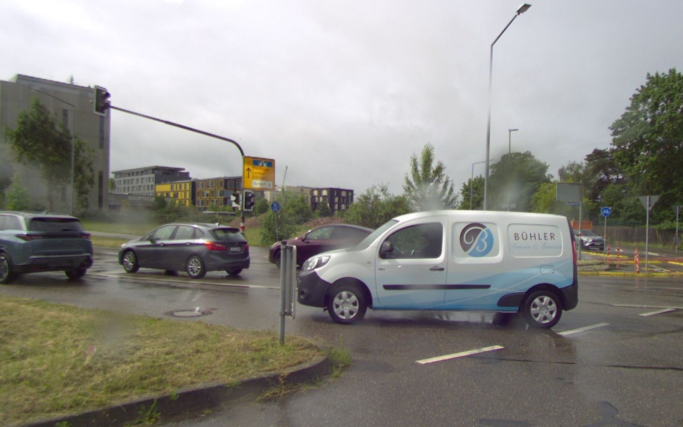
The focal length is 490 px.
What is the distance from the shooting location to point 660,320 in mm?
7889

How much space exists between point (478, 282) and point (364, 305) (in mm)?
1814

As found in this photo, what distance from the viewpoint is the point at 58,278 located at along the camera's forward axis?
1286 centimetres

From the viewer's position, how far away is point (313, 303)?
752 centimetres

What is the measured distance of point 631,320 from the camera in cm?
807

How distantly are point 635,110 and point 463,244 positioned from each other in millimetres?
58780

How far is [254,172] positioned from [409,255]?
1694 cm

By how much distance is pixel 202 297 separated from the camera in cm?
1001

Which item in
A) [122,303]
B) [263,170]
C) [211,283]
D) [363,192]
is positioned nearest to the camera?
[122,303]

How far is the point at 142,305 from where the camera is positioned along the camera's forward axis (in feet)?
29.3

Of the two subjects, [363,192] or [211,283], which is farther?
[363,192]

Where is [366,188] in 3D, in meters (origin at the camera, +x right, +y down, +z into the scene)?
(1.58, -1.44, 29.22)

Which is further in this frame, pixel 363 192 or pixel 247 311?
pixel 363 192

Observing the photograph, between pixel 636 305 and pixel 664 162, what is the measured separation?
6020 centimetres

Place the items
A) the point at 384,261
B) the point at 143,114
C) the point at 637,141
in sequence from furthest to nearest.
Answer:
the point at 637,141, the point at 143,114, the point at 384,261

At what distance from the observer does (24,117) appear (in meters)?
36.4

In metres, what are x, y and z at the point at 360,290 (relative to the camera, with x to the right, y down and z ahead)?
(0.29, 1.13, 7.37)

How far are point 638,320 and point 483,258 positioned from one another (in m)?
3.05

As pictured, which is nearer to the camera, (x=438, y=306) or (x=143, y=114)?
(x=438, y=306)

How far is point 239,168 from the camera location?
23.3 metres

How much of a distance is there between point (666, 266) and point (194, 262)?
831 inches

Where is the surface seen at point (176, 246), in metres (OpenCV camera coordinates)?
(-4.72, 0.92, 14.19)

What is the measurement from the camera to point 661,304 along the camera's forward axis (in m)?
9.89
